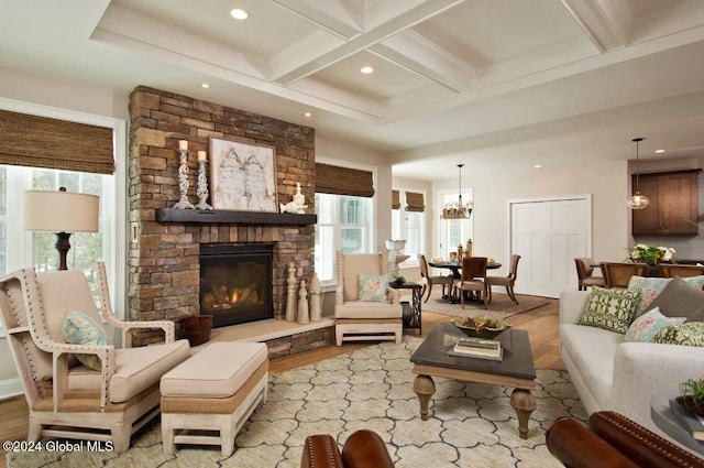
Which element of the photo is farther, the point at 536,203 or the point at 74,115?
the point at 536,203

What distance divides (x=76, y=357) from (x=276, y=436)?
1.31 m

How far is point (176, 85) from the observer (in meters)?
3.32

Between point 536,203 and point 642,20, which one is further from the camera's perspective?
point 536,203

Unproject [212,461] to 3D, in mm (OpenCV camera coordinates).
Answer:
(-736, 1204, 2027)

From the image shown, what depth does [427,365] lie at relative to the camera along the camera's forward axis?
2418mm

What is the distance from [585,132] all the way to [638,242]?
4.18 meters

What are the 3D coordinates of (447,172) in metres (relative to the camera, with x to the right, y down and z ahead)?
(1.99, -1.29, 8.02)

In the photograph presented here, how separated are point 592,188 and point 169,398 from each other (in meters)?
7.37

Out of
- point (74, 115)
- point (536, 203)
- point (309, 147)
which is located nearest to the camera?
point (74, 115)

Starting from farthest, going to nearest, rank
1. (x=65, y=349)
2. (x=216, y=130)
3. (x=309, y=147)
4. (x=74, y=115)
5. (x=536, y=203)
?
(x=536, y=203) → (x=309, y=147) → (x=216, y=130) → (x=74, y=115) → (x=65, y=349)

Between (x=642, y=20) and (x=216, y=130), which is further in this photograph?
(x=216, y=130)

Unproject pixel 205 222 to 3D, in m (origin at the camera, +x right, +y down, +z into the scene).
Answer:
(-1.43, -0.11, 3.74)

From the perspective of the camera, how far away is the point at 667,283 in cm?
281

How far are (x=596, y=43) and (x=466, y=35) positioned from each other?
0.89 meters

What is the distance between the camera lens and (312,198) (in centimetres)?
468

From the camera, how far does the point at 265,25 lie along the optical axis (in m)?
2.78

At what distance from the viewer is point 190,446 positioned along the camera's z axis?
2.18 metres

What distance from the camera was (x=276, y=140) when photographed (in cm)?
433

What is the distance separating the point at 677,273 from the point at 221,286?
5.26 meters

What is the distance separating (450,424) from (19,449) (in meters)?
2.51

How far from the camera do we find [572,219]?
718cm

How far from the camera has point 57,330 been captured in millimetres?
2275
